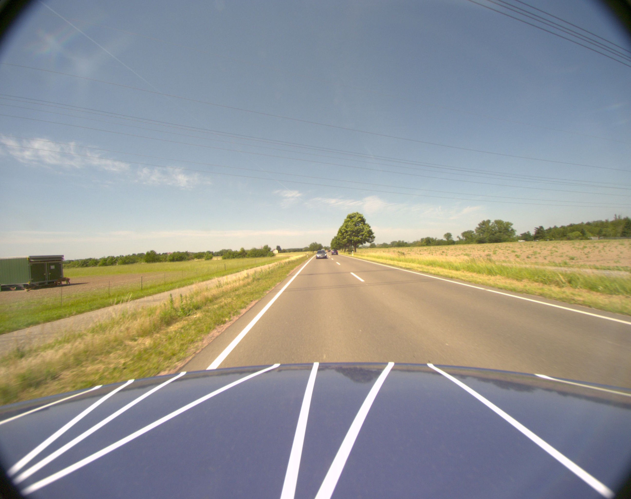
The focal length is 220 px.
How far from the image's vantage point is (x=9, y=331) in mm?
8030

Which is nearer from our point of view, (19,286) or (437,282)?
(437,282)

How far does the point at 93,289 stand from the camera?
68.1 ft

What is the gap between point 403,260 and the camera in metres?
21.6

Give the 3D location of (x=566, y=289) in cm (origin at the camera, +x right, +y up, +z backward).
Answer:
(823, -123, -731)

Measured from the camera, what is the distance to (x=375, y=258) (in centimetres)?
3113

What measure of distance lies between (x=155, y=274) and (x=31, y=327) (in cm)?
2845

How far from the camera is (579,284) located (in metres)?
7.32

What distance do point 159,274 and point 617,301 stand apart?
139 ft

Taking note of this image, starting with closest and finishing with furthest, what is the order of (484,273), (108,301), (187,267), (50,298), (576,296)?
(576,296)
(484,273)
(108,301)
(50,298)
(187,267)

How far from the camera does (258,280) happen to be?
544 inches

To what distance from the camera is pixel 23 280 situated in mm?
22341

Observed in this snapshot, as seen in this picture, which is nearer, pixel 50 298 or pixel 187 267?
pixel 50 298

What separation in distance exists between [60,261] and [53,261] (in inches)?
27.6

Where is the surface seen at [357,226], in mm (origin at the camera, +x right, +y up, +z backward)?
(10450, 6497, -56519)

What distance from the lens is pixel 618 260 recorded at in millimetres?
20168

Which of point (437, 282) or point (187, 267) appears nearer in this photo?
point (437, 282)

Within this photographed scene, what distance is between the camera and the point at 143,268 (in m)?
44.2

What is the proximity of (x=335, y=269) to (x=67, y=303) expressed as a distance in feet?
54.0

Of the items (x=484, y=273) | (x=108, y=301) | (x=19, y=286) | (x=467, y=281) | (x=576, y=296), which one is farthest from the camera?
(x=19, y=286)

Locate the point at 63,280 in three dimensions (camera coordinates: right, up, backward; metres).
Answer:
(-27.69, -3.13, -24.24)

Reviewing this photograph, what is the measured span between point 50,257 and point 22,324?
73.6ft

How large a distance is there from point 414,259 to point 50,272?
37.9 meters
